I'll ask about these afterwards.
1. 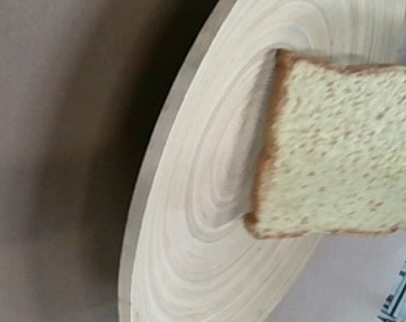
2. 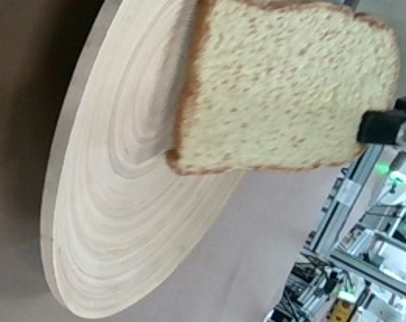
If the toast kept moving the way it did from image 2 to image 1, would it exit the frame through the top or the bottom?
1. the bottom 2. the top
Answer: 1
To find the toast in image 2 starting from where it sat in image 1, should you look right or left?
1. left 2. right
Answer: 1
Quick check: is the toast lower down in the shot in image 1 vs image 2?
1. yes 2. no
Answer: 1
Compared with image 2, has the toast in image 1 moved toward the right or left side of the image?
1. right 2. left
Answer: 1
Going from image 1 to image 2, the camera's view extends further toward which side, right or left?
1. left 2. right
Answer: 2
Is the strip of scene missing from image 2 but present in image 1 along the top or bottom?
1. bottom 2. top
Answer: 2
